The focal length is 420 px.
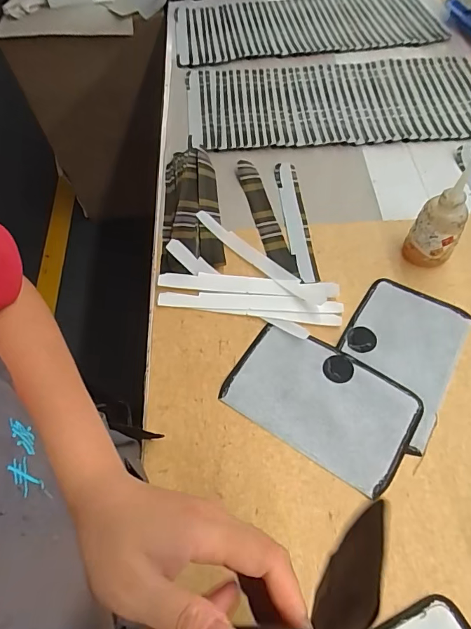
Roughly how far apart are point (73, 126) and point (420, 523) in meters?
1.405

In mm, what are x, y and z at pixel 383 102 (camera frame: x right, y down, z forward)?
(278, -399, 786)

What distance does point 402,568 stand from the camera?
0.423 meters

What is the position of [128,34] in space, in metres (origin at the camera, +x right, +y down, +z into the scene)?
(-0.273, -0.714, 1.064)

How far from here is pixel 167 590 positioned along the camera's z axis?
0.186 meters

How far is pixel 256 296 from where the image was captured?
0.600 meters

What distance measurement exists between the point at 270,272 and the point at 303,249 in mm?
69

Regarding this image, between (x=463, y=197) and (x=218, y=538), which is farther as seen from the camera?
(x=463, y=197)

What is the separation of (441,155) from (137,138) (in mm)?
953

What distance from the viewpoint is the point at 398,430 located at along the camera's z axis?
49.3 centimetres

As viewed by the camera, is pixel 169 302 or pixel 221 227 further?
pixel 221 227

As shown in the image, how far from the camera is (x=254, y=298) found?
1.965 feet

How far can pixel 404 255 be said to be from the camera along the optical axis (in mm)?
620

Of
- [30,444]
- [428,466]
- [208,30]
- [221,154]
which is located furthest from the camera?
[208,30]

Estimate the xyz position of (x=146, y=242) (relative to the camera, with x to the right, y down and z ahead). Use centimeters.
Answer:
(-34.0, -27.3, 158.7)

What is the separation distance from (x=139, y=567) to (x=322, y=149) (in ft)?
2.356

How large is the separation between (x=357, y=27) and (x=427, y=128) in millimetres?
446

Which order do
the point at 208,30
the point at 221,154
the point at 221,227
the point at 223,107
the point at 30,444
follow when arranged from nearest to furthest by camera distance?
the point at 30,444 → the point at 221,227 → the point at 221,154 → the point at 223,107 → the point at 208,30

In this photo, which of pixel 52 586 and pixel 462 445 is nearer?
pixel 52 586

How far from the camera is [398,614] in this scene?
40.3 cm

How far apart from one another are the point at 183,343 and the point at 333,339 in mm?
203

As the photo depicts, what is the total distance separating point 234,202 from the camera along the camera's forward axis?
27.37 inches

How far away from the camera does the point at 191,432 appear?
50.9cm
